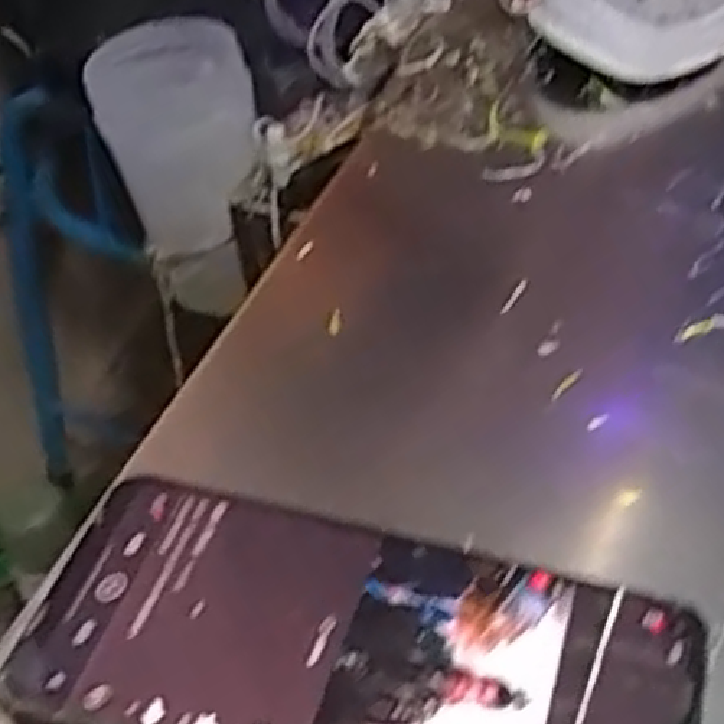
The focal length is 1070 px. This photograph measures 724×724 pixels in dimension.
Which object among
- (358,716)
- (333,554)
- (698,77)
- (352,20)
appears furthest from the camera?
(352,20)

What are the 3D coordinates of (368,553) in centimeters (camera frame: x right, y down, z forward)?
(0.2, 4.9, 27.4)

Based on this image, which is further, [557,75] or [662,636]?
[557,75]

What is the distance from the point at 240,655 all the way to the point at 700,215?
0.763 ft

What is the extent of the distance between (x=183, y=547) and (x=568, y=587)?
0.099 metres

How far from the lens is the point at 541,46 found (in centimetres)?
45.2

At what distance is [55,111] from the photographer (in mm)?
896

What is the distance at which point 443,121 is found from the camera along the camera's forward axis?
41.7 cm

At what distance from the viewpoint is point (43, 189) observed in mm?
943

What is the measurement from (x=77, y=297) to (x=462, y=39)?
0.843 metres

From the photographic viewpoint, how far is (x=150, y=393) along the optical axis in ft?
4.417

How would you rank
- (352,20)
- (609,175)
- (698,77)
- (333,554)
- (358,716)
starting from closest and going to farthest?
(358,716) < (333,554) < (609,175) < (698,77) < (352,20)

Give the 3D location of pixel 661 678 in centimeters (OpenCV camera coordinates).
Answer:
(7.0, 7.4, 24.5)

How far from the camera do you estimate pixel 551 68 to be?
446mm

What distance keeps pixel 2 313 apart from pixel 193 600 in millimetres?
933

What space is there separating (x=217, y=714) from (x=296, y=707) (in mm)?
18

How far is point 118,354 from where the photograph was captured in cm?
133.6

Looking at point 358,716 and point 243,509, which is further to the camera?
point 243,509

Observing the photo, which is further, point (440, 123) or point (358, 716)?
point (440, 123)

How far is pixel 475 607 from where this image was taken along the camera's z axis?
0.261m

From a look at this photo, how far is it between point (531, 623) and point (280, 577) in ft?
0.210

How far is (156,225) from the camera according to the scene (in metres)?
0.534

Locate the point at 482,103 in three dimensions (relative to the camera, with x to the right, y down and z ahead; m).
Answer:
(0.048, -0.101, 0.425)
